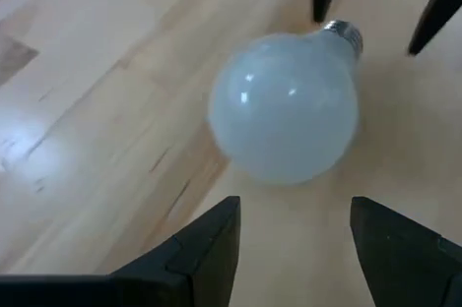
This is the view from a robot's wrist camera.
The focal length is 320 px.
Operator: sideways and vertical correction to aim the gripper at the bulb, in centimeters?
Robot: Left by 0.5 cm, up by 3.3 cm
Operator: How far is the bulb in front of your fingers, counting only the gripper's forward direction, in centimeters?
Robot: Approximately 0.8 cm
